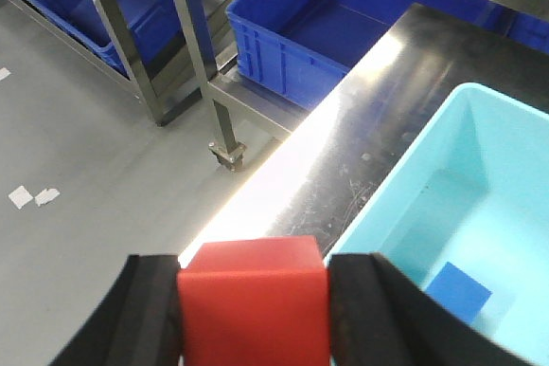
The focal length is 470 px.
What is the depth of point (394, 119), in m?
0.463
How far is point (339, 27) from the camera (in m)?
1.026
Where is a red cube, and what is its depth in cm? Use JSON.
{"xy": [248, 312], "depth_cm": 10.3}
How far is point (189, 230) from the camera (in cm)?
128.5
